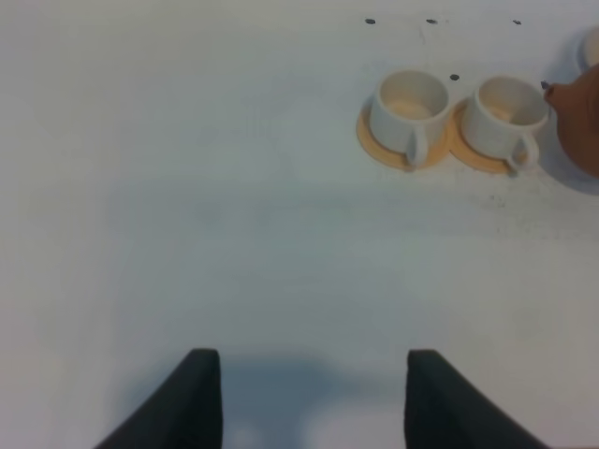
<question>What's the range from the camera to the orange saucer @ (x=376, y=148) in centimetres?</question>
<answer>42.1 centimeters</answer>
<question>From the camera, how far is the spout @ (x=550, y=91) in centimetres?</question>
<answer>39.1 centimeters</answer>
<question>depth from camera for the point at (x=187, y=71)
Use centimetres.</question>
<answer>45.5 centimeters</answer>
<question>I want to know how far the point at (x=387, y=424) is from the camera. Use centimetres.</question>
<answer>30.6 centimeters</answer>
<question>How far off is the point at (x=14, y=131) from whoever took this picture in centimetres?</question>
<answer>40.3 centimeters</answer>
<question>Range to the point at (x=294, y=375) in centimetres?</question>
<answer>31.8 centimeters</answer>
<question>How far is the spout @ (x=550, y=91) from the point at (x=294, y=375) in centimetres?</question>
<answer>25.8 centimeters</answer>
